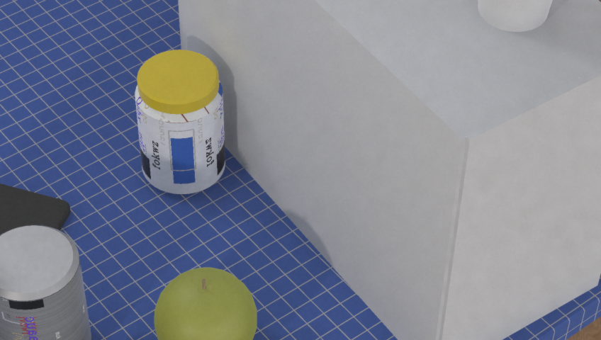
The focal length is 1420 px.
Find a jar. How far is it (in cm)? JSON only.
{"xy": [181, 122], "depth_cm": 118.1}
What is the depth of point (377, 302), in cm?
114.7
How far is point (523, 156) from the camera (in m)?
0.983
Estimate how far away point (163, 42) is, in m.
1.394
